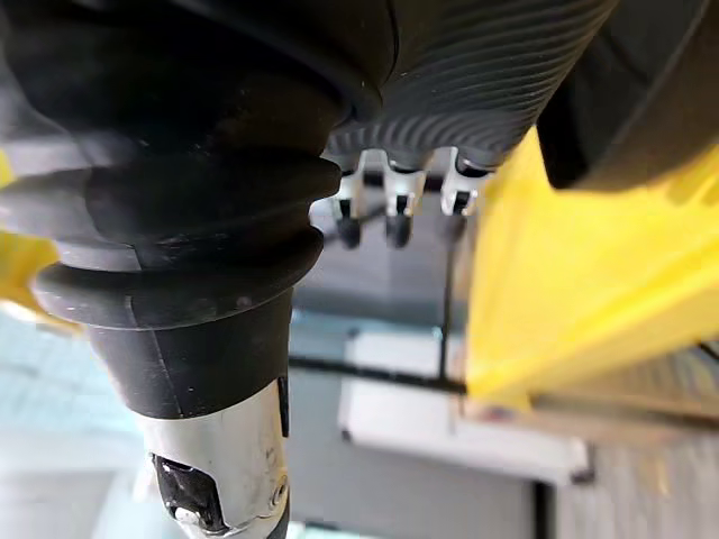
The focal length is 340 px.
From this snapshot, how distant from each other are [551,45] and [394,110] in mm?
34

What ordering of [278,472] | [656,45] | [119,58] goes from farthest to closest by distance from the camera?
[656,45] → [278,472] → [119,58]

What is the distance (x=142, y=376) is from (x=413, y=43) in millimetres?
80

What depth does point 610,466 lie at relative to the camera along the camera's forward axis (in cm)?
104.9

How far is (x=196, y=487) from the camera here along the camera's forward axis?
0.077 meters

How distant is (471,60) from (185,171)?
0.060 m

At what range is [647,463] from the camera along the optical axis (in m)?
0.916

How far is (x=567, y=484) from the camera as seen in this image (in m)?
1.261

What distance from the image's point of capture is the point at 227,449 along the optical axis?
7.7cm

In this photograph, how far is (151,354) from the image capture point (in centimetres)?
6.3

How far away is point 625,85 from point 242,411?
7.71 inches

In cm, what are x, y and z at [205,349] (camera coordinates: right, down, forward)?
(-2.8, 1.3, 6.5)

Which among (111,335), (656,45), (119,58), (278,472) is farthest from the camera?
(656,45)

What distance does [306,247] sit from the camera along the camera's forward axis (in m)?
0.067

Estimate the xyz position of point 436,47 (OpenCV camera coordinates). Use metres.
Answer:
(0.016, -0.044, 0.064)

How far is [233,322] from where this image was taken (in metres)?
0.064

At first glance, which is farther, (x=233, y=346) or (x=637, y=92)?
(x=637, y=92)

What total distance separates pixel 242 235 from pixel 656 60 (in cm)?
17.4

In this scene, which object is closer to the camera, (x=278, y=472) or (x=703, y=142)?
(x=278, y=472)

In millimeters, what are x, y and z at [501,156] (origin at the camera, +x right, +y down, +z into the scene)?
(48, -40, 107)

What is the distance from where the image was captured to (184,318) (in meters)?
0.057

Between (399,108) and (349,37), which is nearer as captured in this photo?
(349,37)

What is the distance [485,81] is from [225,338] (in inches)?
3.10
